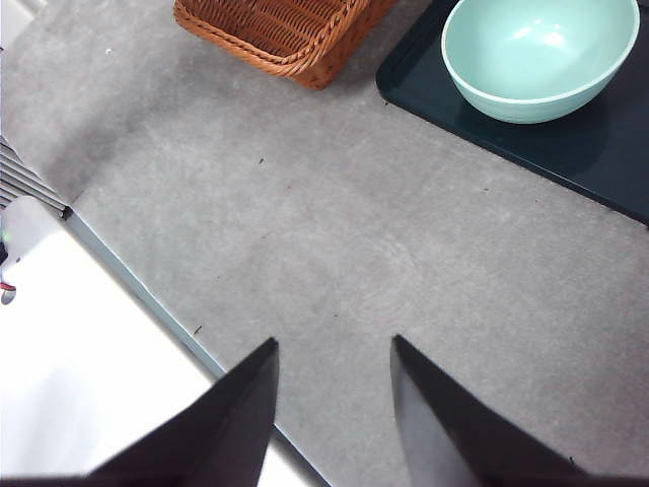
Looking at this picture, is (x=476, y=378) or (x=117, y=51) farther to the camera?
(x=117, y=51)

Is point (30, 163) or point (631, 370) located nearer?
point (631, 370)

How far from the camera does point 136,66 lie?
526mm

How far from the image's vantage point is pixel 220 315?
36.9 centimetres

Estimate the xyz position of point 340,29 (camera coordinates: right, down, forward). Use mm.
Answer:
(6, -166, 360)

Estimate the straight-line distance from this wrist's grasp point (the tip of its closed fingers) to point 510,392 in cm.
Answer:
20.2

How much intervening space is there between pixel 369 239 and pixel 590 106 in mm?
186

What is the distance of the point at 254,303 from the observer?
36.3 centimetres

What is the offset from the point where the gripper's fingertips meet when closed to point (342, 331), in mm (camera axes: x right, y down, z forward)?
(6, 35, 207)

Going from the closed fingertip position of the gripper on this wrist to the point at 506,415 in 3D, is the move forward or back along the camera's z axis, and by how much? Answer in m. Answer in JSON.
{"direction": "forward", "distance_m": 0.155}

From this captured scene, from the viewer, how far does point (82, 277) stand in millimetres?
435

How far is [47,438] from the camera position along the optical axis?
378mm

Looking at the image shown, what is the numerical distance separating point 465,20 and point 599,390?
0.27 meters

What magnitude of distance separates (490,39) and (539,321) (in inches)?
8.64

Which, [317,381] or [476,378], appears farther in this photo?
[317,381]

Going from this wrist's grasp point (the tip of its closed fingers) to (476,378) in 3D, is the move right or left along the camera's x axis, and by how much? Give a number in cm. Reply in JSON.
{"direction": "right", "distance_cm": 9.0}

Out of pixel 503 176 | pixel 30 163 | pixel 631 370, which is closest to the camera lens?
pixel 631 370

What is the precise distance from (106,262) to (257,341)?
0.609 ft

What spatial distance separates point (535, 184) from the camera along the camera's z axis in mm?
325

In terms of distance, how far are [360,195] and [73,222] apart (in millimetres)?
305

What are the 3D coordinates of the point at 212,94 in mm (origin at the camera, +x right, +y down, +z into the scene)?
(-123, -151, 468)

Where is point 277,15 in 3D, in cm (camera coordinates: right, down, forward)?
(-5.6, -23.0, 46.5)

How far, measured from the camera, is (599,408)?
26.4 cm

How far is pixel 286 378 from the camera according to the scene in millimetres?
331

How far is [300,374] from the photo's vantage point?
32.9cm

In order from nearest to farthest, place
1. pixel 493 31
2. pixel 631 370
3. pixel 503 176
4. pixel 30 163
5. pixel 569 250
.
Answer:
pixel 631 370
pixel 569 250
pixel 503 176
pixel 493 31
pixel 30 163

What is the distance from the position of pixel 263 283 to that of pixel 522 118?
22.5cm
